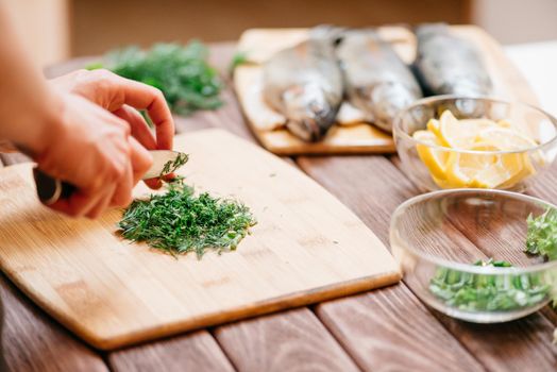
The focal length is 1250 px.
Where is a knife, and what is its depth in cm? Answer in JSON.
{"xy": [66, 189], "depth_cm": 102.4}
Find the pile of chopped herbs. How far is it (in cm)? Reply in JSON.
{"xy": [186, 221], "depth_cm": 111.2}
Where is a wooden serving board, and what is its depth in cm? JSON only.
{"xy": [349, 115], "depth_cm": 138.8}
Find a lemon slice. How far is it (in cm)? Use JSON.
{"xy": [485, 168], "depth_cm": 118.9}
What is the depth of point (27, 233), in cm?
112.3
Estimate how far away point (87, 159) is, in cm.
97.7
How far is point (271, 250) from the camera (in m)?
1.102
